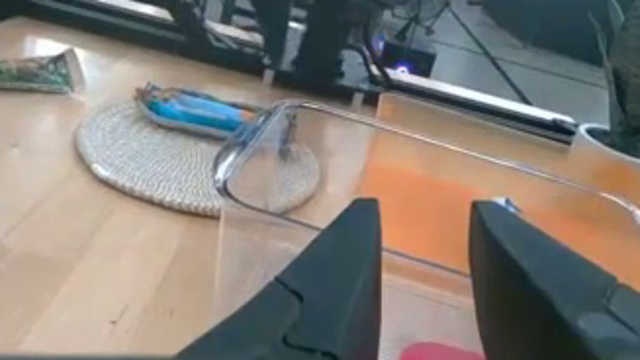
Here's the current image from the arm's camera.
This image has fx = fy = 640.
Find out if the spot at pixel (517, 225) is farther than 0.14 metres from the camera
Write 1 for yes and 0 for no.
0
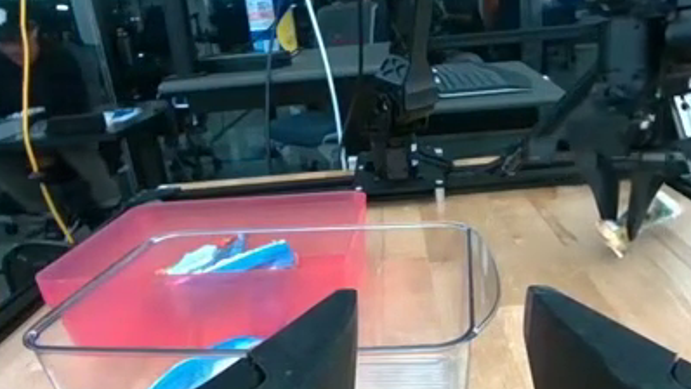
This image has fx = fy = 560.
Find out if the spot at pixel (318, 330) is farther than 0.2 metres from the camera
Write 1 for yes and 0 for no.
0
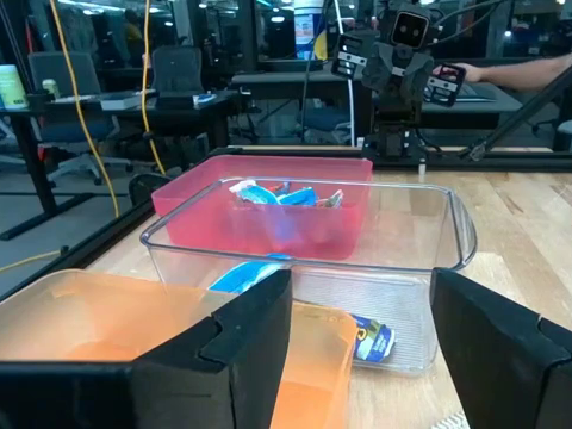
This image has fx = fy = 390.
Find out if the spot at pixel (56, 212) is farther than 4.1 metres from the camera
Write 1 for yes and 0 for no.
0
